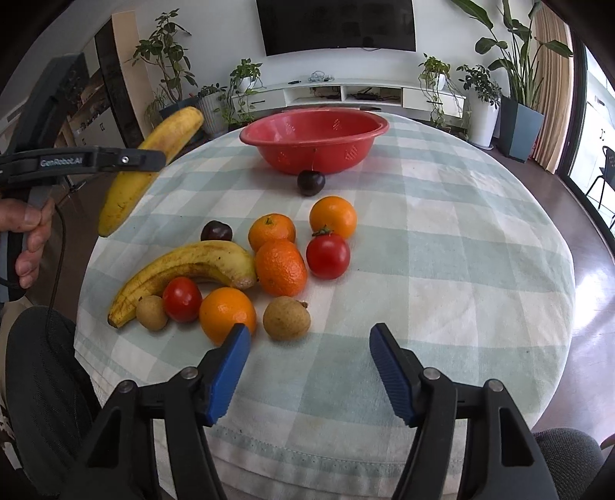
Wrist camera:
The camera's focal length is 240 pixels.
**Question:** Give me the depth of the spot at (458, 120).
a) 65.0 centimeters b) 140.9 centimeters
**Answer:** b

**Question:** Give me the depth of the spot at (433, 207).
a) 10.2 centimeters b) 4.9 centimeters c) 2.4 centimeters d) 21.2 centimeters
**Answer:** d

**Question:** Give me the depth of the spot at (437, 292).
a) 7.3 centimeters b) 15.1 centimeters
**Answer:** b

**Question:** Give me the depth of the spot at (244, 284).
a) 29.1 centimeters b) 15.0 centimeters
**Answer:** b

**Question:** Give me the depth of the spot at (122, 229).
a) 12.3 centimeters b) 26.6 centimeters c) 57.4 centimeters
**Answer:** b

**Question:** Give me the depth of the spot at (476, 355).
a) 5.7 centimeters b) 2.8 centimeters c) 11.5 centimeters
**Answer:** c

